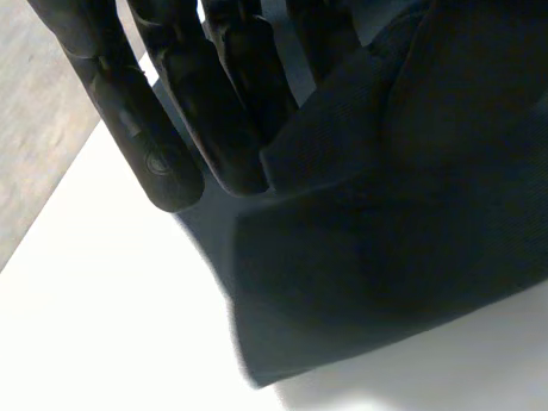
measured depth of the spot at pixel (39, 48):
48.2 cm
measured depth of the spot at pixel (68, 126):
50.6 cm
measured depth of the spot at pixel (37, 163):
49.3 cm
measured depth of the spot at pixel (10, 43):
46.6 cm
